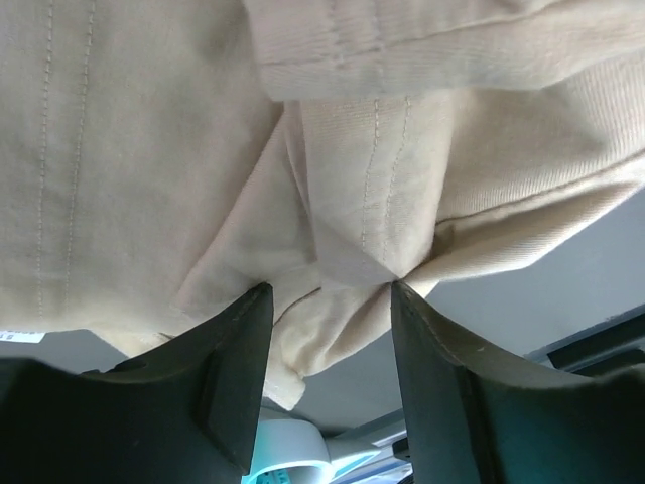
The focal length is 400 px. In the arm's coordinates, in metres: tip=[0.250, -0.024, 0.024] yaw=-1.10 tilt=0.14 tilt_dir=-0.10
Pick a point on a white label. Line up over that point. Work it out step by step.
White label: pixel (14, 337)
Going straight down, the gripper lands at: (330, 293)
Gap right in the picture ≈ -0.117 m
Gap up in the picture ≈ -0.005 m
Picture right, in the arm's axes = (cos(yaw), sin(yaw)) = (cos(-1.10), sin(-1.10)) = (0.454, -0.891)
Picture up, in the arm's axes = (-sin(yaw), cos(yaw)) = (0.891, 0.454)
Move = gap right * picture right + gap up * picture up = -0.117 * (0.454, -0.891) + (-0.005) * (0.891, 0.454) = (-0.058, 0.102) m
Target = tip + move = (0.250, -0.024) + (-0.058, 0.102) = (0.192, 0.078) m
Distance to move = sqrt((-0.058)^2 + 0.102^2) = 0.117 m
Lined up to begin with (within 0.02 m)? 0.117 >= 0.02, so no
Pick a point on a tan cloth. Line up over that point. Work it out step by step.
Tan cloth: pixel (446, 138)
Going straight down, the gripper lands at: (330, 293)
Gap right in the picture ≈ 0.030 m
Gap up in the picture ≈ 0.066 m
Picture right, in the arm's axes = (cos(yaw), sin(yaw)) = (cos(-1.10), sin(-1.10)) = (0.454, -0.891)
Picture up, in the arm's axes = (-sin(yaw), cos(yaw)) = (0.891, 0.454)
Move = gap right * picture right + gap up * picture up = 0.030 * (0.454, -0.891) + 0.066 * (0.891, 0.454) = (0.072, 0.003) m
Target = tip + move = (0.250, -0.024) + (0.072, 0.003) = (0.322, -0.021) m
Distance to move = sqrt(0.072^2 + 0.003^2) = 0.072 m
Lined up to begin with (within 0.02 m)? 0.072 >= 0.02, so no
